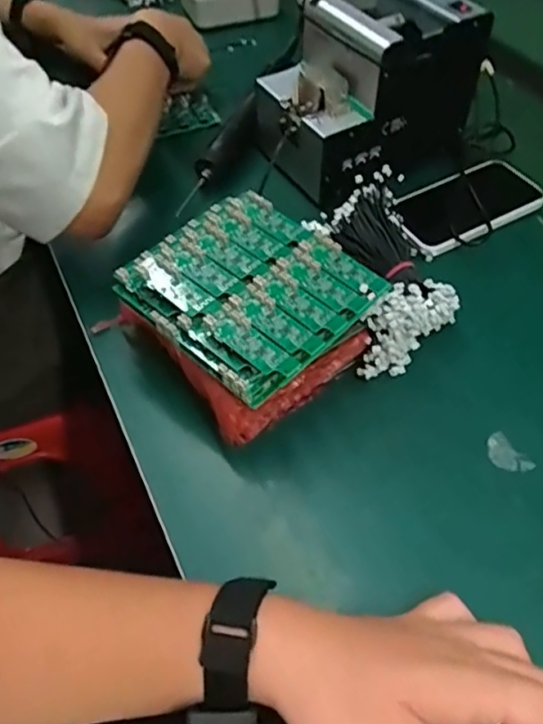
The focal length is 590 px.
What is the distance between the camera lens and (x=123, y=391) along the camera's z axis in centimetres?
50.6

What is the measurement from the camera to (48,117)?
43.5 centimetres

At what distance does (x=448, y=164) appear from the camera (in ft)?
2.134

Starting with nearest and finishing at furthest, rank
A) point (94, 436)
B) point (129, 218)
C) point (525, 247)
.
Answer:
point (525, 247) < point (129, 218) < point (94, 436)

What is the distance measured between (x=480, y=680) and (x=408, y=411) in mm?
211

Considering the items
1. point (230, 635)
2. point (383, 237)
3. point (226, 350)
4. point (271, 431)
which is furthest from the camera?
point (383, 237)

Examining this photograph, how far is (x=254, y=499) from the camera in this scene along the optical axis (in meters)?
0.442

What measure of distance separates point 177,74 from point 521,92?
45.0 cm

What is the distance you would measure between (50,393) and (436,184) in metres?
0.497

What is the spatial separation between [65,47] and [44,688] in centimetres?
72.5

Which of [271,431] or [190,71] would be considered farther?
[190,71]

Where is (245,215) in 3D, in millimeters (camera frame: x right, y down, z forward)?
(-20, -114, 458)

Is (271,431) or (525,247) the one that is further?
(525,247)

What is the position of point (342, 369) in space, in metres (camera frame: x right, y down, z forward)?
(0.054, 0.006, 0.454)

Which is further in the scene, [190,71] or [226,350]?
[190,71]

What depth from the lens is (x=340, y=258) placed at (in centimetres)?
43.4

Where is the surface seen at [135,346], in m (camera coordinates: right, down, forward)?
(-0.114, -0.013, 0.494)

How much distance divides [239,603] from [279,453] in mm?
155

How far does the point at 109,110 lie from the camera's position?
478 millimetres

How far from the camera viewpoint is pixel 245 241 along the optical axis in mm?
445

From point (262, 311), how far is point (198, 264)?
6.4cm

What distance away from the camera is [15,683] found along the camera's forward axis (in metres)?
0.305

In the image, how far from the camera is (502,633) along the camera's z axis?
0.324m
